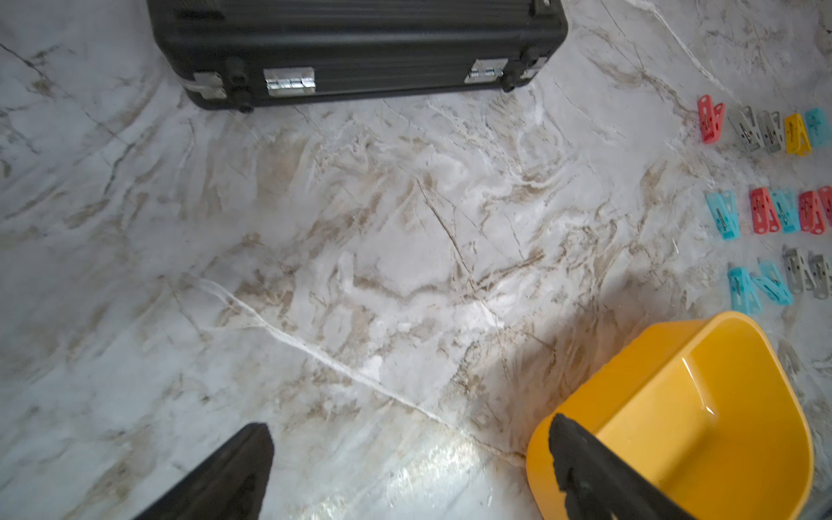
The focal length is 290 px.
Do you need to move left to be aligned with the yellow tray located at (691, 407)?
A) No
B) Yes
A
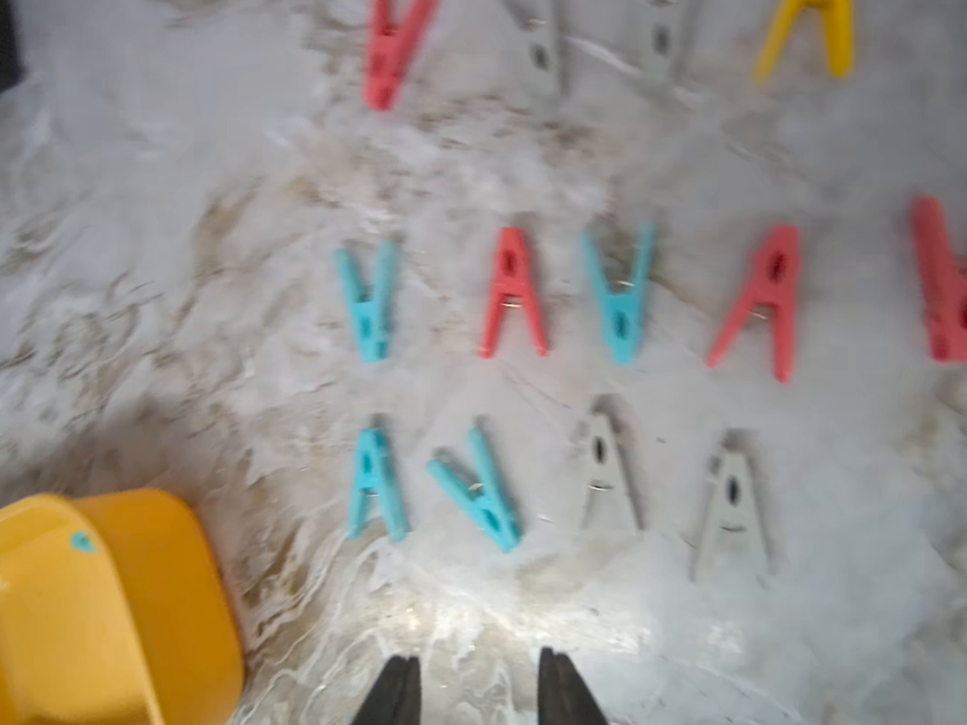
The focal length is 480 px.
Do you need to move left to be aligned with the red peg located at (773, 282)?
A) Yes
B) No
B
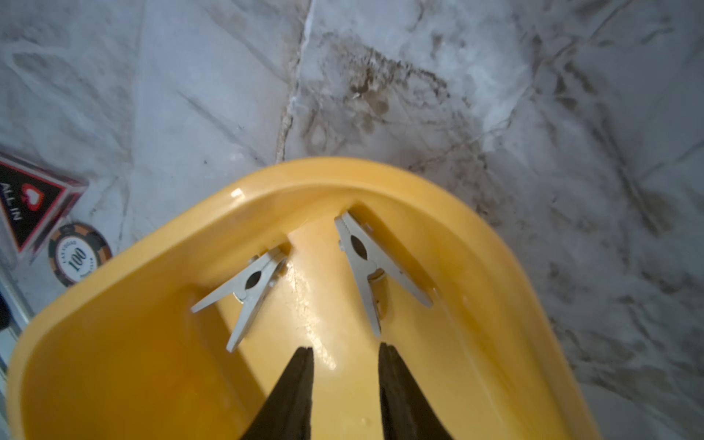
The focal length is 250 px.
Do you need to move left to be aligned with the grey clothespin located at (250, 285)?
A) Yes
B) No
A
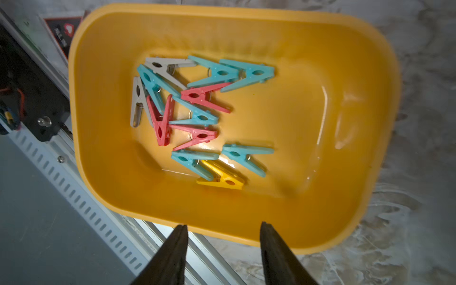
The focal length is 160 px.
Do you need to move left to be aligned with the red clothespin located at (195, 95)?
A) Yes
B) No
A
